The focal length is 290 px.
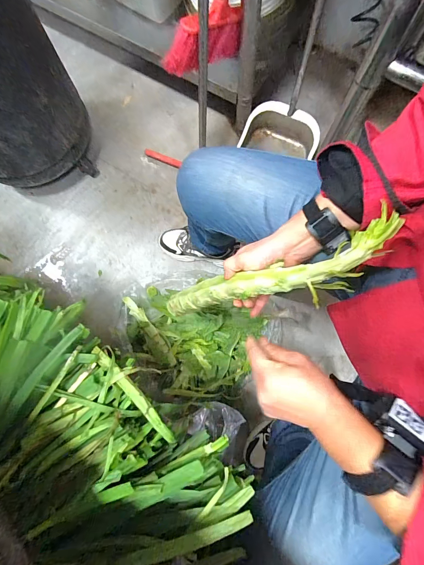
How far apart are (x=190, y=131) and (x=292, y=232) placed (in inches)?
33.66

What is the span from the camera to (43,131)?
0.790 m

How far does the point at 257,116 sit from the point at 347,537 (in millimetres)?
1059

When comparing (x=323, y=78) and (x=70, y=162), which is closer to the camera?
(x=70, y=162)

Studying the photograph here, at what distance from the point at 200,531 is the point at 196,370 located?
1.592 ft

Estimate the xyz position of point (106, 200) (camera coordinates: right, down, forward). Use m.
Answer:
(-0.365, -0.286, 1.026)

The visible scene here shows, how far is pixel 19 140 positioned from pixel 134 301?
0.507m

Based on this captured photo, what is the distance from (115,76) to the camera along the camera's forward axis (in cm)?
111.4

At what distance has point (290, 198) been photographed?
1.389ft

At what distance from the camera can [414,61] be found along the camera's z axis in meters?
0.449

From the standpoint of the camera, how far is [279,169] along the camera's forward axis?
0.429m

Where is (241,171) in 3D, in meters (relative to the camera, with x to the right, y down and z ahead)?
(0.044, -0.163, 0.433)

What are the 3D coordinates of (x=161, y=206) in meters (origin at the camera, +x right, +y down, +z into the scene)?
(-0.172, -0.262, 1.015)

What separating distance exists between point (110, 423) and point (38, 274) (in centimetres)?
82.4

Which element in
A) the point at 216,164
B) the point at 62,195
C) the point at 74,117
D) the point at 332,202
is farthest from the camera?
the point at 62,195

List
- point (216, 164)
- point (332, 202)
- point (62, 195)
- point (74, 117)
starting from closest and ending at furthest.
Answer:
point (332, 202) → point (216, 164) → point (74, 117) → point (62, 195)

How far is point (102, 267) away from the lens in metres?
0.998

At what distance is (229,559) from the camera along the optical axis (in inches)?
15.70

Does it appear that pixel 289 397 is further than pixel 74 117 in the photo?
No

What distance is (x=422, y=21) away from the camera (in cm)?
41.0

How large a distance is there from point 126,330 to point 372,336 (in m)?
0.657

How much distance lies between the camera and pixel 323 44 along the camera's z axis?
3.546ft

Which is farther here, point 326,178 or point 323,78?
point 323,78
